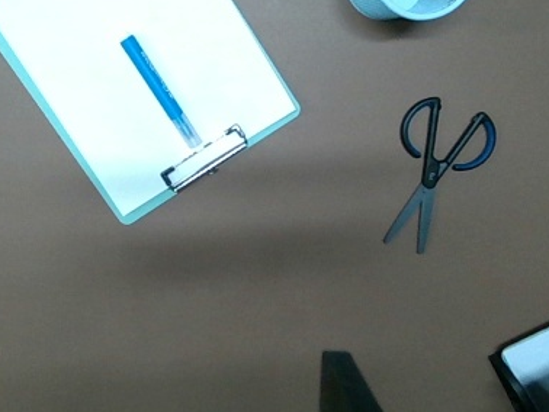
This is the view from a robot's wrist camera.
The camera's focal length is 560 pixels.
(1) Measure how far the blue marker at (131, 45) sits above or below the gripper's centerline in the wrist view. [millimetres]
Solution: 127 millimeters up.
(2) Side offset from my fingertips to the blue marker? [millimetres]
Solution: 51 millimeters to the left.
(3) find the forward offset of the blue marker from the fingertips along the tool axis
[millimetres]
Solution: 406 millimeters.
